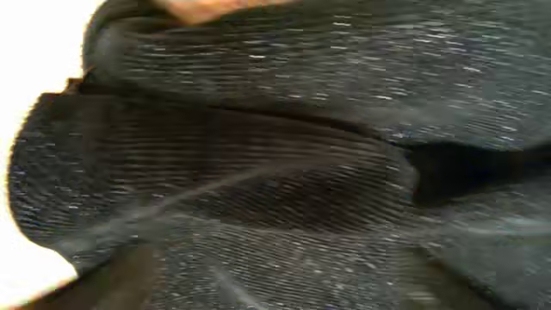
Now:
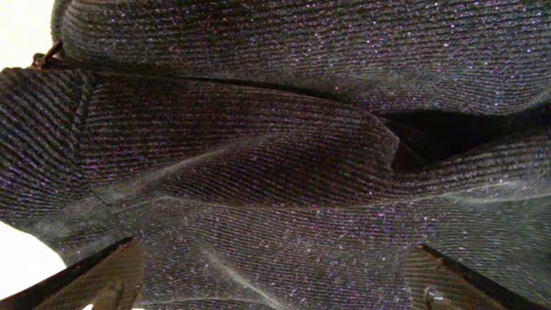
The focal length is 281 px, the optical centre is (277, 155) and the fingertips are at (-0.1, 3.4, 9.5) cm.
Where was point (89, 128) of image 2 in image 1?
[121, 155]
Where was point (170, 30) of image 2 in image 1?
[209, 62]
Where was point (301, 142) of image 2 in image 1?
[323, 172]
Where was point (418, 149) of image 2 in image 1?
[437, 185]
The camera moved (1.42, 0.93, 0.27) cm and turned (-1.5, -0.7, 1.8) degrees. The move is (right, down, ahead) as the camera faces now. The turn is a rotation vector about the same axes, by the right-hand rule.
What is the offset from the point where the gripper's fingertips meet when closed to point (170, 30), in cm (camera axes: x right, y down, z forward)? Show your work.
Same point in image 1: (209, 62)
Lens distortion: small
With the camera's turn undone = (209, 62) rotated by (1.5, 0.7, -1.8) degrees = (209, 56)
Parallax in x = 209 - 170 = 39 px
Pixels from centre = 209 - 277 = -68 px
Depth = (focal length * move right - pixels from centre * move ahead) / parallax = (281 * 1.42 - (-68) * 0.27) / 39 = (399.02 - (-18.36)) / 39 = 417.38 / 39 = 10.7 cm
Right of the camera = (x - centre x) * depth / focal length = (170 - 277) * 10.7 / 281 = -4.1 cm
Down from the camera = (y - centre y) * depth / focal length = (30 - 155) * 10.7 / 281 = -4.8 cm
Offset = (right, down, depth) - fingertips = (-4.1, -4.8, 10.7) - (-0.1, 3.4, 9.5) = (-4.0, -8.2, 1.2) cm
Between the fingers? no
